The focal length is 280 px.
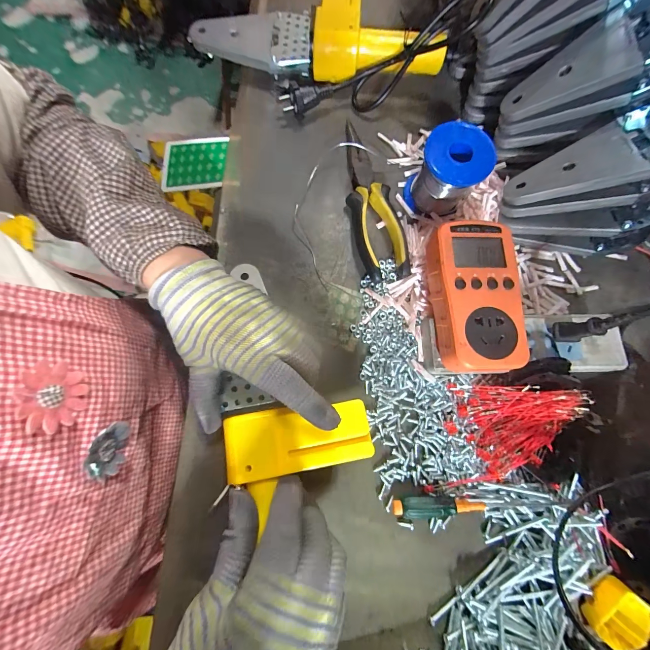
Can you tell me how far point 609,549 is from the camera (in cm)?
24.2

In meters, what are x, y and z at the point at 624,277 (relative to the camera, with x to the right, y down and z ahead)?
(0.319, -0.050, 0.302)

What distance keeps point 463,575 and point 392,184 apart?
377 mm

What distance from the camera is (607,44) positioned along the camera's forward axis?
223 millimetres

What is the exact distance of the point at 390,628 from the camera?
0.235 m

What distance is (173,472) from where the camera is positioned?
0.276m

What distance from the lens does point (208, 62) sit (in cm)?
132.7

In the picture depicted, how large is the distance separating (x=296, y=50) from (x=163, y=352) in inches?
13.49

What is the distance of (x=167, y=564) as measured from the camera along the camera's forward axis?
0.752ft

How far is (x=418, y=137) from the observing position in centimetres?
32.4

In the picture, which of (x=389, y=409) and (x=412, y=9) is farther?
(x=412, y=9)

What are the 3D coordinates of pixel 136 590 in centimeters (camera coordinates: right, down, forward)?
(-21.7, 30.6, 32.6)

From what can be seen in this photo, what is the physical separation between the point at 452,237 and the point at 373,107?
198 mm

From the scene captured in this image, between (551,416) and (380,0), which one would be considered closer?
(551,416)

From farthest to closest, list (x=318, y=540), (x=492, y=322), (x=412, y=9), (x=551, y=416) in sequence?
(x=412, y=9), (x=551, y=416), (x=492, y=322), (x=318, y=540)

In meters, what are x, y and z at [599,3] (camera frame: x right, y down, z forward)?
(0.217, -0.254, 0.224)

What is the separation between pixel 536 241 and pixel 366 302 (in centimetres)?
18.6

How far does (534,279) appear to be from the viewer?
294 millimetres

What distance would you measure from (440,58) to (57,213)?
0.393 m

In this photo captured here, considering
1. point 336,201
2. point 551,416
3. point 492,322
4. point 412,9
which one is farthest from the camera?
point 412,9

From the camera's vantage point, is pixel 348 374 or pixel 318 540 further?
pixel 348 374

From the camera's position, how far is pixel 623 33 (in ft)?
0.721

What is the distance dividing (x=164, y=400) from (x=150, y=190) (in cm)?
18.6
